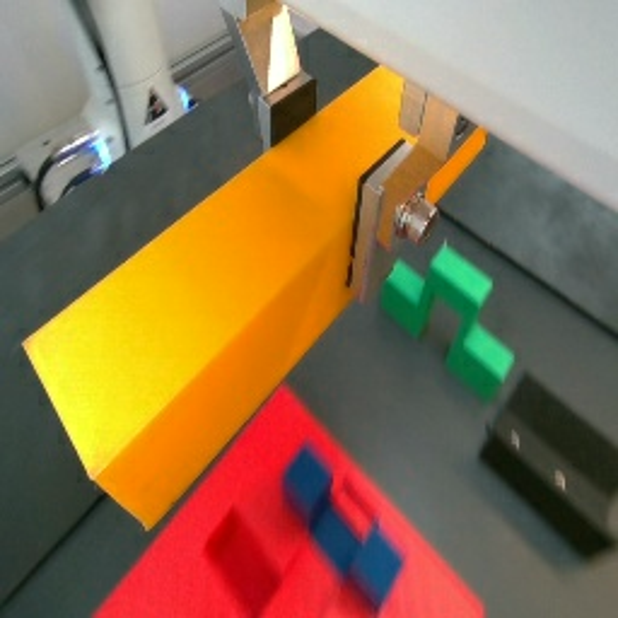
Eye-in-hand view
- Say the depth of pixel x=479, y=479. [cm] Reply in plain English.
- About 40.5 centimetres from the camera.
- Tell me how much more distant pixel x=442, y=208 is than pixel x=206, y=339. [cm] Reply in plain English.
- By about 49.0 centimetres.
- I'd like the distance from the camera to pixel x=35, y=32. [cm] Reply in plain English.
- Estimated at 71.9 centimetres.
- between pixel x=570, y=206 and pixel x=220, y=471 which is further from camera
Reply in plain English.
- Pixel x=570, y=206 sits farther back.
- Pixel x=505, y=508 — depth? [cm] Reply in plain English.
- 39.1 centimetres or so.
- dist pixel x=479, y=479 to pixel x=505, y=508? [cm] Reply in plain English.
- Around 3.2 centimetres, point to point.
